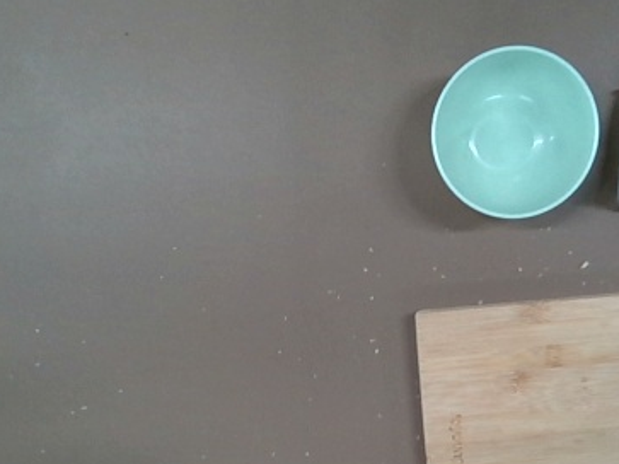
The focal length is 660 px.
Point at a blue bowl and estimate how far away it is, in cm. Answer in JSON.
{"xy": [515, 130], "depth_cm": 50.9}
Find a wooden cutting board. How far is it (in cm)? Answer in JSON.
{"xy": [565, 432], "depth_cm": 55.0}
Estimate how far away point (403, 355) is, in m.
0.556
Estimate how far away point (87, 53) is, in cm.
52.0
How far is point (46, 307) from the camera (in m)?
0.555
